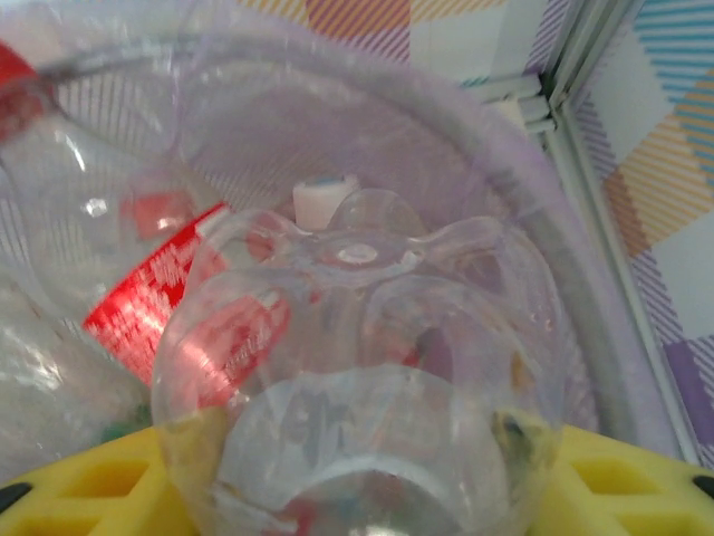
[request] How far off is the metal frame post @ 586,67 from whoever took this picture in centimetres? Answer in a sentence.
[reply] It's roughly 43 cm from the lens.
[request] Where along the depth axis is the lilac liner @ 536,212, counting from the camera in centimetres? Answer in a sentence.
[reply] Its depth is about 12 cm.
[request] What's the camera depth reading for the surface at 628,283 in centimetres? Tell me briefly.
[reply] Looks like 42 cm.
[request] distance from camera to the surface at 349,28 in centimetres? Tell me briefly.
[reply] Approximately 39 cm.
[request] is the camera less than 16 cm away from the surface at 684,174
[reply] No
